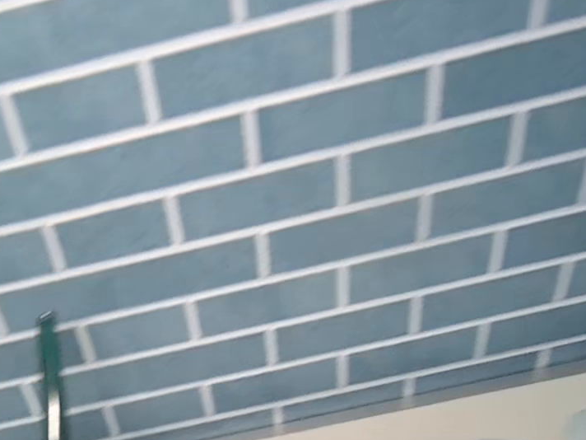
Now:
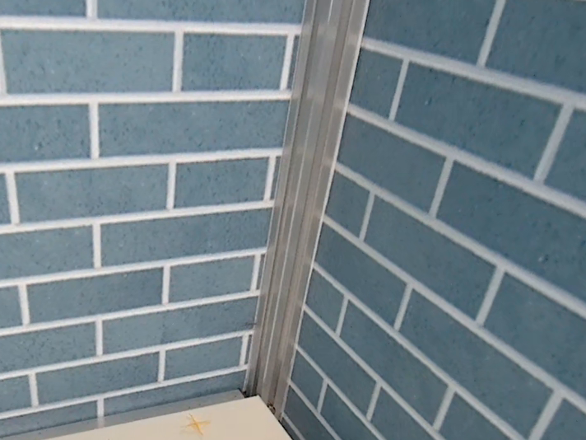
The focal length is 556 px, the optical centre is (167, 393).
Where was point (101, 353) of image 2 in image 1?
[561, 298]
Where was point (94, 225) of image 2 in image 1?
out of view
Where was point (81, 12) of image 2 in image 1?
out of view
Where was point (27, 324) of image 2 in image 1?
[495, 271]
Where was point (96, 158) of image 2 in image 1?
out of view
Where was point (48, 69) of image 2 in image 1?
out of view
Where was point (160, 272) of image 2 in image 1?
out of view
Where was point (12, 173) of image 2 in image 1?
[523, 111]
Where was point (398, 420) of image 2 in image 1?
out of view
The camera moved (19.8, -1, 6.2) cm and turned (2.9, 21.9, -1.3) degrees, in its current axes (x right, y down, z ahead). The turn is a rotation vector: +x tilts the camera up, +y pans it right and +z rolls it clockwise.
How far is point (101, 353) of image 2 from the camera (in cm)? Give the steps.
Same point in image 1: (561, 298)
Lens distortion: small
With the camera's turn undone = (561, 298) rotated by (-2.9, -21.9, 1.3) degrees = (300, 345)
Parallax in x = 300 - 101 = 199 px
Pixels from centre = 300 - 167 = 133 px
Depth = (focal length * move right - pixels from centre * move ahead) / parallax = (556 * 19.8 - 133 * 6.2) / 199 = (11008.8 - 824.6) / 199 = 10184.2 / 199 = 51.2 cm
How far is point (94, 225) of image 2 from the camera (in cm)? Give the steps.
Same point in image 1: out of view, so can't triangulate
Depth ~ 44.2 cm
